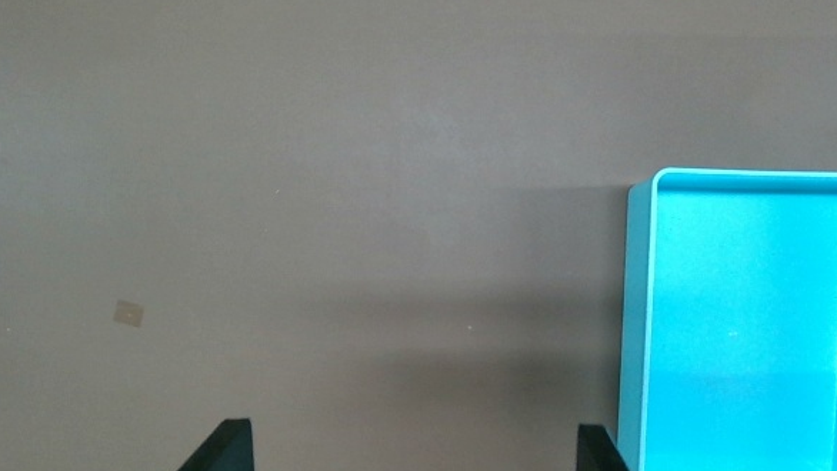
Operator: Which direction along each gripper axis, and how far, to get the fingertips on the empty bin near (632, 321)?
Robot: 178 millimetres to the right, 61 millimetres down, 347 millimetres forward
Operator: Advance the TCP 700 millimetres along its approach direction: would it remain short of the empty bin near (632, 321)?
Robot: no
